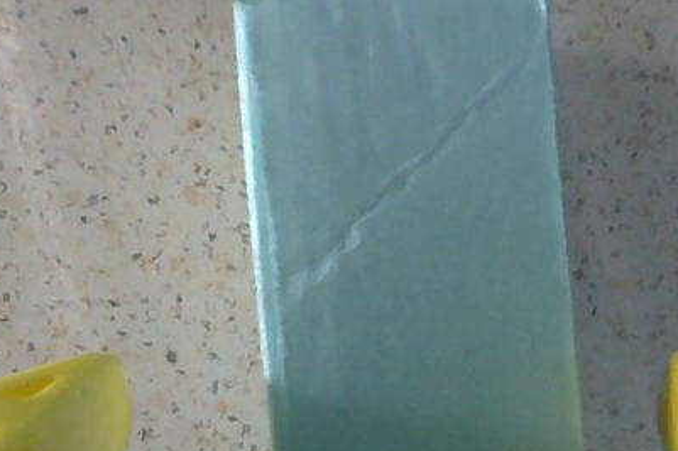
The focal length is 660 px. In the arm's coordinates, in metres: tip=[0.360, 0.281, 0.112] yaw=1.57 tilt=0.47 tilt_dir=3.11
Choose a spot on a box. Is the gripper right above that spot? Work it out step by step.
Box: at (406, 235)
Where the gripper would land: (392, 385)
Offset right in the picture ≈ 0.002 m
Offset up in the picture ≈ 0.022 m
Picture right, in the arm's axes = (cos(yaw), sin(yaw)) = (cos(1.57), sin(1.57)) = (0.001, 1.000)
Picture up, in the arm's axes = (-sin(yaw), cos(yaw)) = (-1.000, 0.001)
Move = offset right * picture right + offset up * picture up = 0.002 * (0.001, 1.000) + 0.022 * (-1.000, 0.001) = (-0.022, 0.002) m
New position = tip + move = (0.360, 0.281) + (-0.022, 0.002) = (0.338, 0.283) m
Length of the move = sqrt((-0.022)^2 + 0.002^2) = 0.022 m
Lined up (within 0.02 m)? 0.022 >= 0.02, so no
